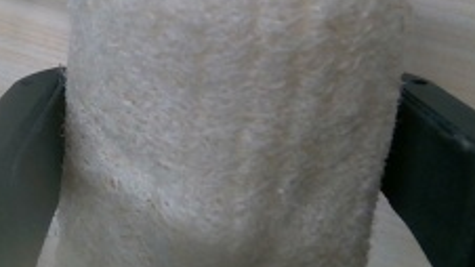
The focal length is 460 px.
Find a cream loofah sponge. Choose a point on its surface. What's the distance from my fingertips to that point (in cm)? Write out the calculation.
Where the fingertips would meet: at (212, 95), depth ≈ 11.2 cm
Cream loofah sponge: at (225, 122), depth ≈ 6.8 cm
Ahead = object depth - fingertip depth = 6.8 - 11.2 = -4.4 cm
Right of the fingertips ≈ -0.1 cm
Down from the fingertips ≈ 0.1 cm
Straight-line distance = √(ahead² + right² + down²) = √((-4.4)² + (-0.1)² + 0.1²) = 4.4 cm
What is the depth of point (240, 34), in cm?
6.4
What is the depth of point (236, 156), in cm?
6.8
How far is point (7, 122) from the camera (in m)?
0.08
